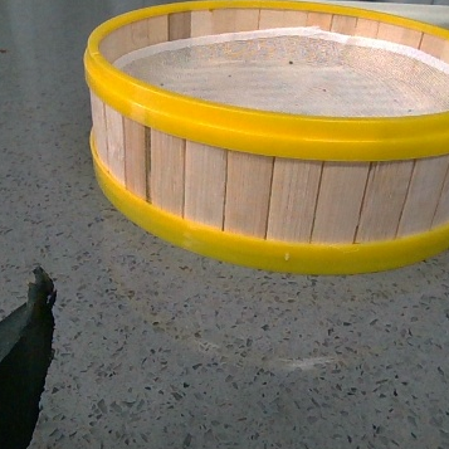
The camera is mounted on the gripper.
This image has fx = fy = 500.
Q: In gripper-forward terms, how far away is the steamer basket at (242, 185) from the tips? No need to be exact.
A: Only counting the approach direction, the steamer basket at (242, 185) is forward of the fingertip plane by 9 cm.
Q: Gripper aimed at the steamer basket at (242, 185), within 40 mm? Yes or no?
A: yes
